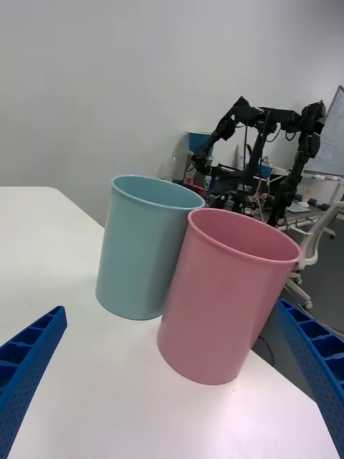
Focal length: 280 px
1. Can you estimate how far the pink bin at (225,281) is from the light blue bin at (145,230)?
It comes to 14.8cm.
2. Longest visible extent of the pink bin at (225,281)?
Maybe 26.9cm.
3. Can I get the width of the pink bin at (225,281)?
I'd put it at 14.1cm.
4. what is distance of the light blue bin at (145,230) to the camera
Somewhere near 42.9cm.
